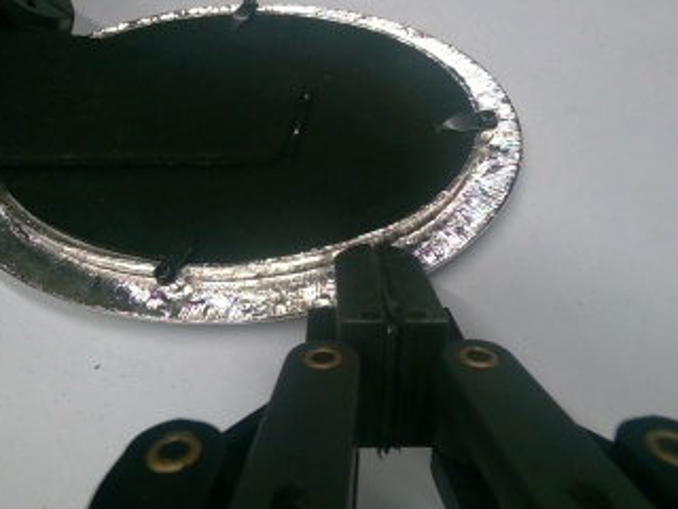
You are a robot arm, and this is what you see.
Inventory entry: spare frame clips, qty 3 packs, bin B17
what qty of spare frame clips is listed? 3 packs
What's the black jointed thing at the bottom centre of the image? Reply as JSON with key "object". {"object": "robot gripper"}
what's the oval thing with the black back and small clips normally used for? Displaying a photo or picture
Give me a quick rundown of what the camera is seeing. An oval frame with a shiny silver rim lies on a plain white surface, with its black back and small metal clips showing. A black two-fingered gripper with brass-coloured rivets comes in from the bottom, its closed tips over the near edge of the rim.
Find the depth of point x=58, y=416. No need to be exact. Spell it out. one hundred seven millimetres
